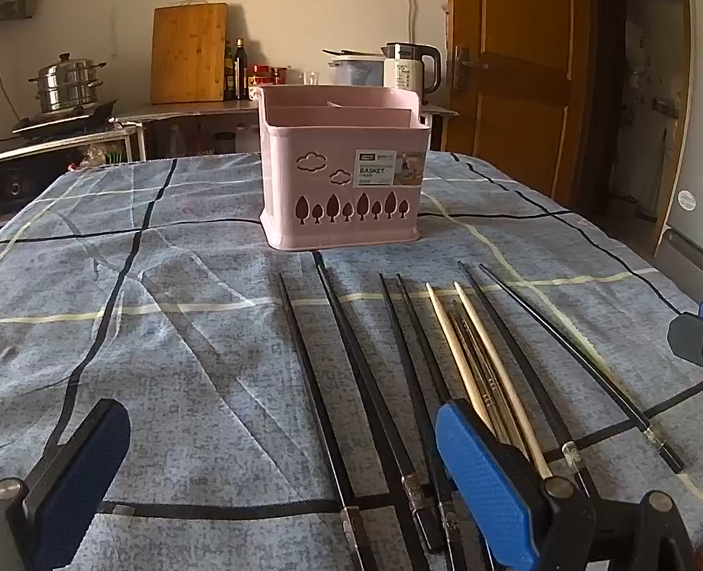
The image puts point (580,171) at a depth of 182 centimeters.
The image puts point (629,276) at a depth of 36 centimeters.
The image puts point (617,205) at a depth of 299 centimeters.
The image puts point (224,175) at a depth of 54 centimeters.
The image puts point (593,418) at a depth of 20 centimeters.
The image puts point (545,74) at a depth of 148 centimeters.
The depth of point (208,137) is 152 centimeters.
Between point (580,171) and point (208,137), the distance is 179 centimeters.
